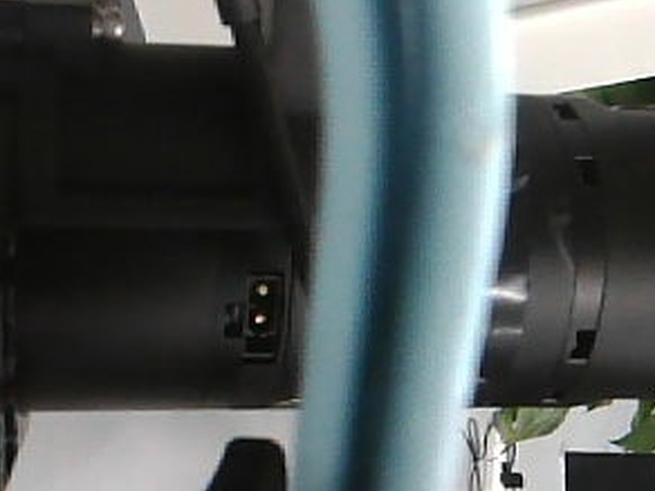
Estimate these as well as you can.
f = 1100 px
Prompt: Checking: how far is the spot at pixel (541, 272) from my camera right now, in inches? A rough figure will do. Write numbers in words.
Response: Eight inches.

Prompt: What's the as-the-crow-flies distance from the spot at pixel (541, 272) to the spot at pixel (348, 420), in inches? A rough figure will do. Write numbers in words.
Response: Five inches.

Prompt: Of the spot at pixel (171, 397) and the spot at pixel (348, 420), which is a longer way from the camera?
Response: The spot at pixel (171, 397).

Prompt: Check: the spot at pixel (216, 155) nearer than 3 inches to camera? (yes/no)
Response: No.

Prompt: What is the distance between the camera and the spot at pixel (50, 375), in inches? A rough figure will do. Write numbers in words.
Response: Seven inches.

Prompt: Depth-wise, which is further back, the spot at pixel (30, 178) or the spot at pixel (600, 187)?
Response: The spot at pixel (600, 187).

